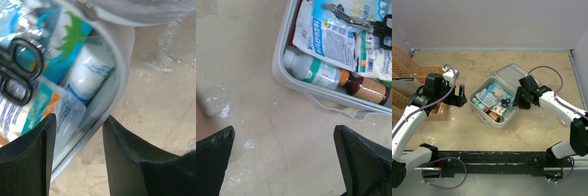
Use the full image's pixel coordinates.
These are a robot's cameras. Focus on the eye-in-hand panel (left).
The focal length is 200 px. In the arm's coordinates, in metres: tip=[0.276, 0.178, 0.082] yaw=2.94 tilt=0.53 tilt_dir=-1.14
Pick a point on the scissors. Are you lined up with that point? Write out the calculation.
Scissors: pixel (14, 70)
Where the gripper would land: (81, 112)
Offset right in the picture ≈ -0.061 m
Offset up in the picture ≈ 0.025 m
Picture right, in the arm's axes = (cos(yaw), sin(yaw)) = (cos(2.94), sin(2.94)) = (-0.980, 0.200)
Picture up, in the arm's axes = (-sin(yaw), cos(yaw)) = (-0.200, -0.980)
Move = offset right × picture right + offset up × picture up = -0.061 × (-0.980, 0.200) + 0.025 × (-0.200, -0.980) = (0.055, -0.037) m
New position = tip + move = (0.276, 0.178) + (0.055, -0.037) = (0.331, 0.141) m
Distance to move = √(0.055² + (-0.037)²) = 0.066 m
Lined up (within 0.02 m)? 0.066 ≥ 0.02, so no
